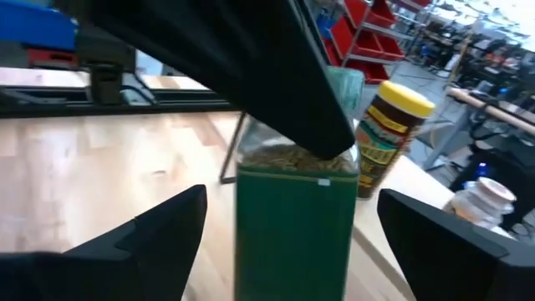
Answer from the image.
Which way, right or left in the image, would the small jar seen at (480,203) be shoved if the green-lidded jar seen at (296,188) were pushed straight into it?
right

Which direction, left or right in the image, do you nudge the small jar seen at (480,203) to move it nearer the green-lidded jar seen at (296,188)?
left

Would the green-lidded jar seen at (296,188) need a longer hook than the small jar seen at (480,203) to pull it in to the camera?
no

